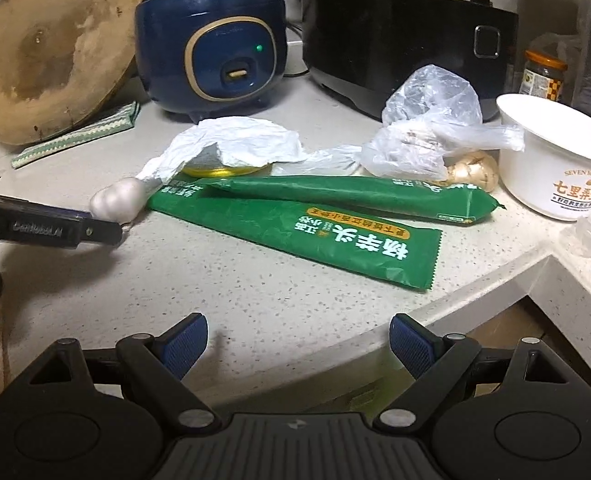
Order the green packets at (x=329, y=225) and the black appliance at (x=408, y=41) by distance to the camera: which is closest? green packets
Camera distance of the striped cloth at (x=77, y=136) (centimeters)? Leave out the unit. 43.9
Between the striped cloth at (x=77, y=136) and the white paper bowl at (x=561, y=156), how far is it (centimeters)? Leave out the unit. 60.5
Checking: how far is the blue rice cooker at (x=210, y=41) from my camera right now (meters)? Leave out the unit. 0.343
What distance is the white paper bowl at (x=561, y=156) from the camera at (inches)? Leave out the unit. 8.2
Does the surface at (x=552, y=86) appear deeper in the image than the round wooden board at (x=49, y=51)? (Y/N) N
